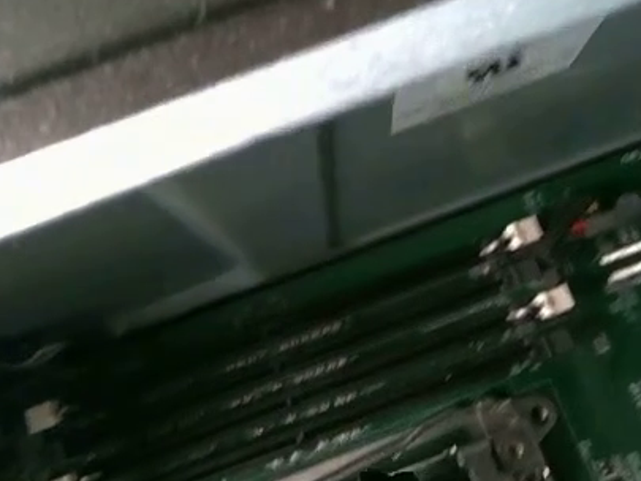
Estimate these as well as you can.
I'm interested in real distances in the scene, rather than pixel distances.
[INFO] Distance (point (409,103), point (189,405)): 13.0 centimeters
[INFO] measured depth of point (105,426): 18.5 centimeters
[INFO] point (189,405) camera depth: 18.6 centimeters
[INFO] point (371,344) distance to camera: 18.7 centimeters
